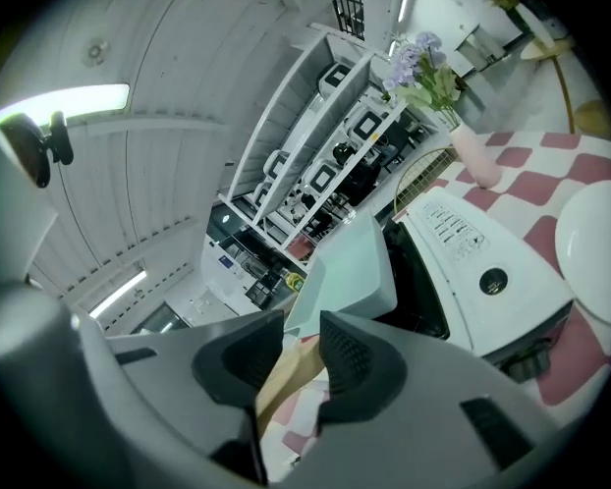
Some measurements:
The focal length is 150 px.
Check whether the distance from the camera to the point at x=241, y=186 is below 300 centimeters. yep
As seen in the photo, which lies farther from the camera: the point at x=405, y=120 or the point at x=193, y=245? the point at x=193, y=245
How far from the camera would you say the point at x=202, y=289 is? around 352 centimeters
Distance of the point at x=193, y=245 relative to the point at x=241, y=186? around 269 centimeters
Distance of the point at x=314, y=147 from the lens? around 136 centimeters
Please compare the point at x=274, y=326 and the point at x=392, y=195 and say which is nearer to the camera. the point at x=274, y=326
How far off is the point at x=314, y=147 from the point at x=392, y=195? around 91 centimeters
